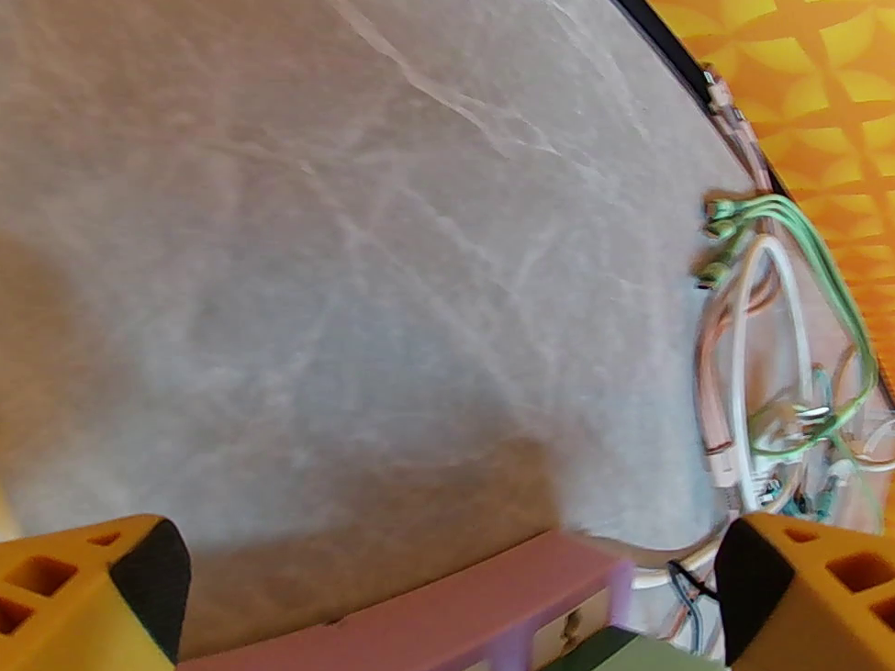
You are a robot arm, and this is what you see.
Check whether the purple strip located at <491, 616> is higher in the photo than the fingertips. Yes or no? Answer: no
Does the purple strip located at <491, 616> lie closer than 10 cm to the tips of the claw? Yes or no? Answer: yes
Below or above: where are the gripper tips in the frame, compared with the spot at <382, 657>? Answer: above
